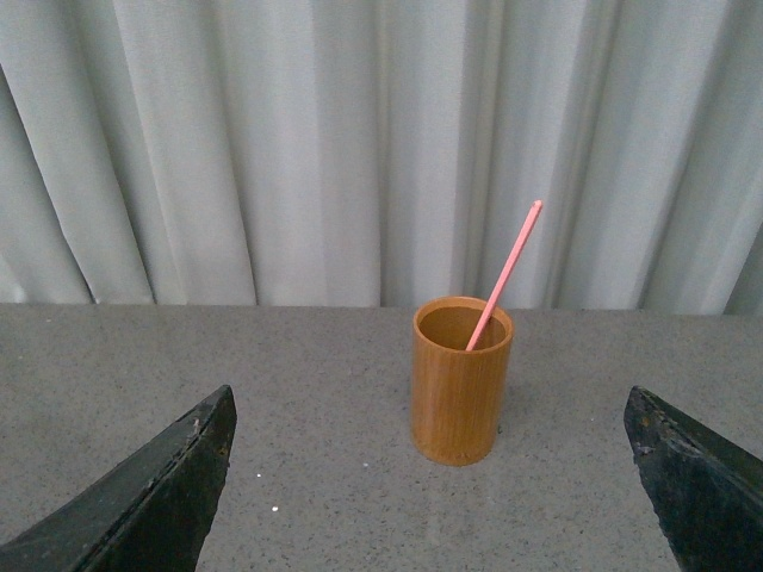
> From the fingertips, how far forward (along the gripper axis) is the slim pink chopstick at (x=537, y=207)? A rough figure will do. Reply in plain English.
The fingertips would draw level with the slim pink chopstick at (x=537, y=207) after a forward move of 0.30 m.
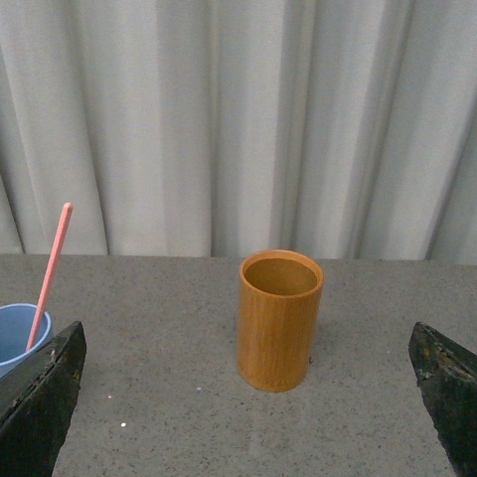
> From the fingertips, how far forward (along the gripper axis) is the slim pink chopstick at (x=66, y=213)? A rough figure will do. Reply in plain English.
The fingertips would draw level with the slim pink chopstick at (x=66, y=213) after a forward move of 0.20 m.
